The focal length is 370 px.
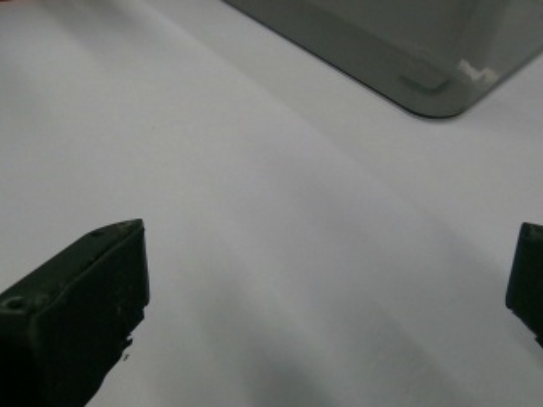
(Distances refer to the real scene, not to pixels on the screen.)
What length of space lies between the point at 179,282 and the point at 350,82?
14.0cm

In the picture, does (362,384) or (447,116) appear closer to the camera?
(362,384)

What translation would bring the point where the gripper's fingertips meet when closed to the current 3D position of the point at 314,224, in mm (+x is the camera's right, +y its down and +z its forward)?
(4, 0, 43)

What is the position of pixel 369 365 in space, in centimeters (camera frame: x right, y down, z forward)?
(3.3, 5.4, 12.1)

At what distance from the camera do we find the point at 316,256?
14.6 cm

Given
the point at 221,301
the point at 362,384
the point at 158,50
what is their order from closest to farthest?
the point at 362,384, the point at 221,301, the point at 158,50

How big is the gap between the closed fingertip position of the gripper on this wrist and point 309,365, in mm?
48

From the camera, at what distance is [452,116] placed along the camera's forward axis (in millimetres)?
181

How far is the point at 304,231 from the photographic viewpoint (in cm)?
15.3

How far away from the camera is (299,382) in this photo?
0.396 ft

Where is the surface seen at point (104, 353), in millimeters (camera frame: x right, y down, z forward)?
(-31, 28, 70)

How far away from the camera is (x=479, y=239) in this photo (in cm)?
14.2

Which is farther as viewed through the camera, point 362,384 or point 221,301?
point 221,301

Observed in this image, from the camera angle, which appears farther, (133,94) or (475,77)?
(133,94)

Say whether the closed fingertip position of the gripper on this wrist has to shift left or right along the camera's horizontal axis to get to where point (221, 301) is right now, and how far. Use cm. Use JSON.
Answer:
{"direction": "left", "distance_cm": 3.3}

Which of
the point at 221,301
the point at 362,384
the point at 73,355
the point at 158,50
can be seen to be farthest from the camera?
the point at 158,50

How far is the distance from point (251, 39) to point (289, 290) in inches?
6.77

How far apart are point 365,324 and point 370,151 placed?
8.3 centimetres

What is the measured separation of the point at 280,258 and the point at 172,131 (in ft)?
0.314

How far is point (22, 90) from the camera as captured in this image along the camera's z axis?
233 mm

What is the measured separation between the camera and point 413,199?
0.513 feet

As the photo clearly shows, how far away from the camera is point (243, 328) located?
133 mm

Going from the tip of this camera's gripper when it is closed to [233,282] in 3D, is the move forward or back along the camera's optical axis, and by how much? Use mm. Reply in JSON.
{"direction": "forward", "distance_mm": 32}

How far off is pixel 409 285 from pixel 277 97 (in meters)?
0.122

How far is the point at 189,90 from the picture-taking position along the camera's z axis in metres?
0.215

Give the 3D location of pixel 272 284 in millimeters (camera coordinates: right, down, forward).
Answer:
(1, 31, 142)

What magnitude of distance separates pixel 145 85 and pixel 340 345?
183 mm
